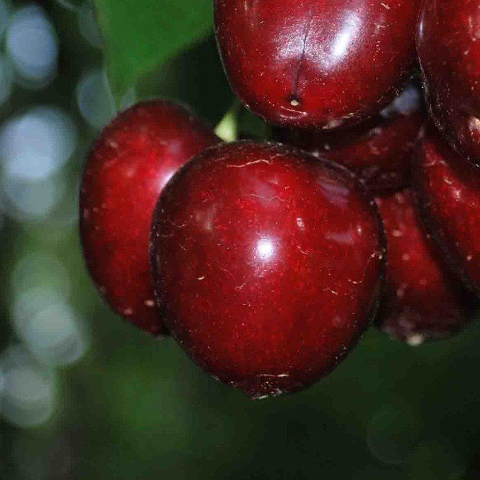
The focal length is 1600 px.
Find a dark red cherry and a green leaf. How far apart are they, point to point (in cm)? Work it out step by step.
Dark red cherry: pixel (266, 265), depth ≈ 14.7 cm
Green leaf: pixel (153, 13), depth ≈ 20.0 cm
Offset across the image ≈ 3.2 cm
Depth offset = 20.0 − 14.7 = 5.3 cm
Straight-line distance = √(offset across the image² + depth offset²) = √(3.2² + 5.3²) = 6.2 cm
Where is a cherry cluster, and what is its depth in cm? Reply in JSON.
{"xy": [369, 144], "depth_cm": 15.9}
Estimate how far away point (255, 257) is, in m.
0.15
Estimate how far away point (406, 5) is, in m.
0.15
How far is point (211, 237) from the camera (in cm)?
14.8
